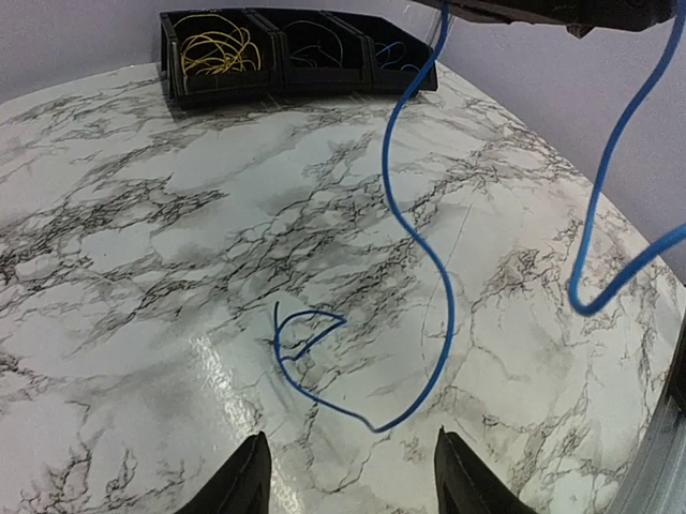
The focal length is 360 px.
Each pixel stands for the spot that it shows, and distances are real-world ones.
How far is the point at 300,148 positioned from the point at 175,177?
0.127 metres

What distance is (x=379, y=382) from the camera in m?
0.217

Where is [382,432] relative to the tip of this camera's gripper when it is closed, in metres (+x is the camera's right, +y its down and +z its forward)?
(0.018, 0.046, 0.104)

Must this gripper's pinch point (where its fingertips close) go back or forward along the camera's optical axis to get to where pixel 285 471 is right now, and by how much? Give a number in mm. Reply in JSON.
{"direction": "forward", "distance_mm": 77}

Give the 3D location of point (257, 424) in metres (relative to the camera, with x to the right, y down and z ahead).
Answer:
(-0.051, 0.089, 0.182)

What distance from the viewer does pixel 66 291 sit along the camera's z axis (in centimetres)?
19.4

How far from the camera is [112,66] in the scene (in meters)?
0.391

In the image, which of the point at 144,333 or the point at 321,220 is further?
the point at 321,220

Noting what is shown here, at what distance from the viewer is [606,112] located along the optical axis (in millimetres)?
481

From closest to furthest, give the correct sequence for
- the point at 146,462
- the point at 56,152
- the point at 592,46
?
the point at 146,462, the point at 56,152, the point at 592,46

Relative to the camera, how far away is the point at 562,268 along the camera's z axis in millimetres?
338

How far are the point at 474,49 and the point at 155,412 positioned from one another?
2.664 feet

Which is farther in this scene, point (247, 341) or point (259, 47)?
point (259, 47)

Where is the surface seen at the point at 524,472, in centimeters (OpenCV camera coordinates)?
(11.7, 14.0, 19.6)

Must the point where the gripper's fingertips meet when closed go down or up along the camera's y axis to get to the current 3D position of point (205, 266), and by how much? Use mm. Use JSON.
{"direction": "up", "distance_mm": 52}

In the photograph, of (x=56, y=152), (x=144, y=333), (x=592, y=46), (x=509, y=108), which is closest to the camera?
(x=144, y=333)

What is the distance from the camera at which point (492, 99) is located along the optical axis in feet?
2.142

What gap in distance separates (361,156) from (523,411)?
27.9 centimetres

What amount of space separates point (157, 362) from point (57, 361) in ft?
0.225

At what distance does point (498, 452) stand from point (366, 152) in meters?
0.303

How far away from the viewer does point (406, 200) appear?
0.334m

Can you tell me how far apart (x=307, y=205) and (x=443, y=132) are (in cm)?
25.3

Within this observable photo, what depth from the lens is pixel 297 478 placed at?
16.9 centimetres

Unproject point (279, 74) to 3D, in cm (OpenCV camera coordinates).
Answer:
(-7.8, -20.8, 35.5)

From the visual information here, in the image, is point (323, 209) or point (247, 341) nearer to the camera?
point (247, 341)

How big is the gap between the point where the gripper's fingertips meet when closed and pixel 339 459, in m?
0.105

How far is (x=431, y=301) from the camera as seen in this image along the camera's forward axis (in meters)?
0.267
